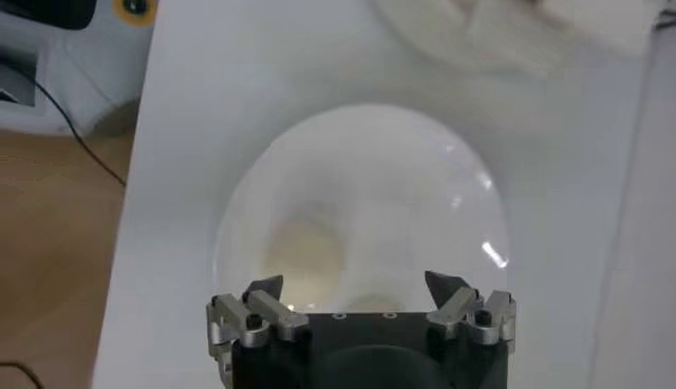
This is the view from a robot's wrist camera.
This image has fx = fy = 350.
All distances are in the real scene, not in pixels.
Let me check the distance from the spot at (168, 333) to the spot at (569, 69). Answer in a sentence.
Measured in 3D, the distance from the spot at (168, 333) to the spot at (569, 69) is 539 millimetres.
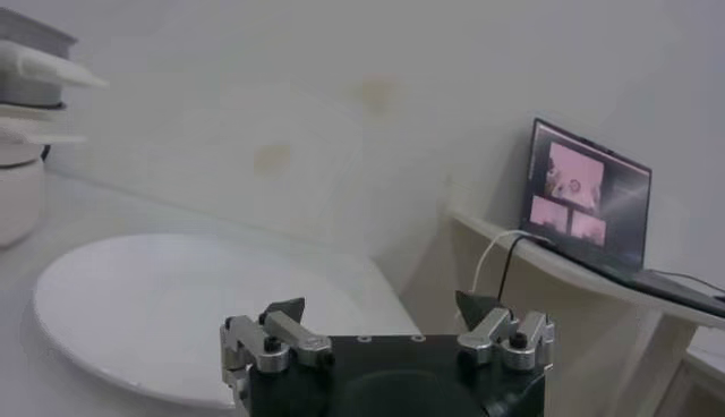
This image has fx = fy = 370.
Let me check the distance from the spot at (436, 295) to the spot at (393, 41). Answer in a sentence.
Measured in 3D, the distance from the spot at (436, 295) to the spot at (393, 41) is 545 millimetres.
